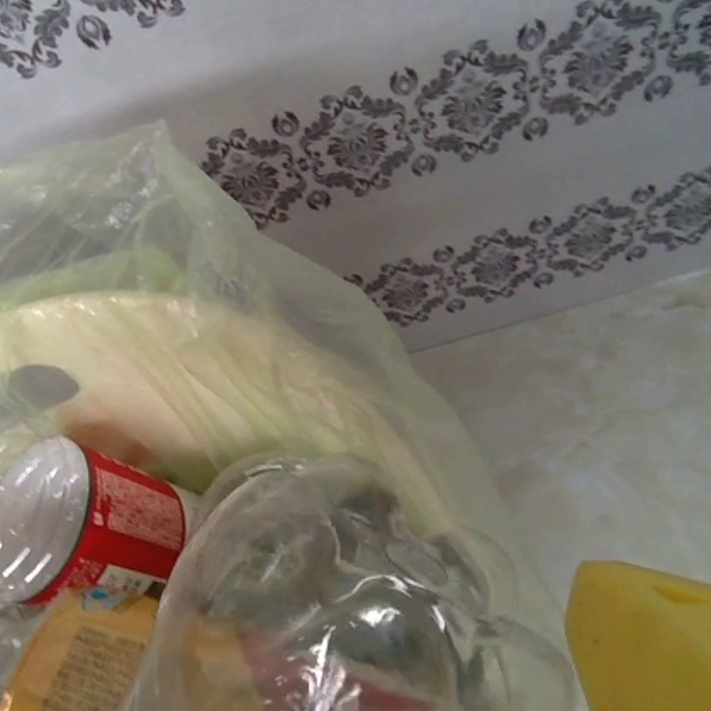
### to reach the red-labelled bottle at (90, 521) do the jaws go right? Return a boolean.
false

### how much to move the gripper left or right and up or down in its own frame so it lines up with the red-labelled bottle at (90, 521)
left by 0.059 metres, down by 0.076 metres

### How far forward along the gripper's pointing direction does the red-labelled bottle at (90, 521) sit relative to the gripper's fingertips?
0.103 metres

